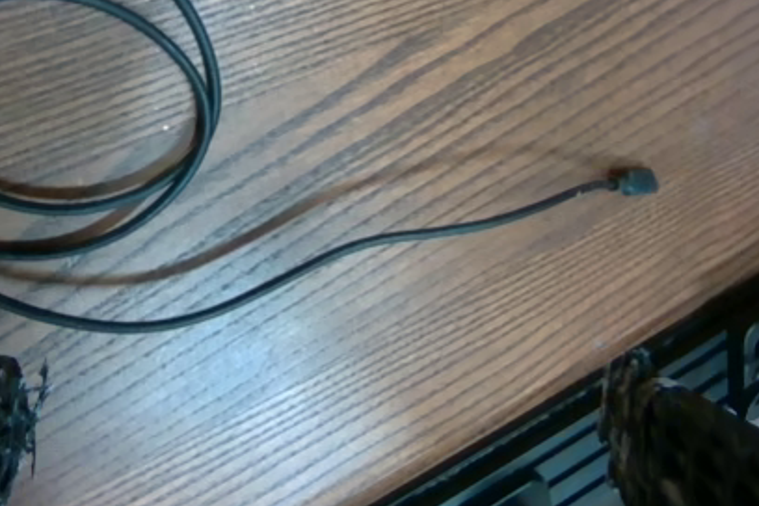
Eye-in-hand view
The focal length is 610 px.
After going 3 in forward, am I still short of the small plug at <635, 179>?
A: No
B: Yes
Answer: B
If you want to line up with the small plug at <635, 179>, is it a left or a right move?
A: left
B: right
Answer: B
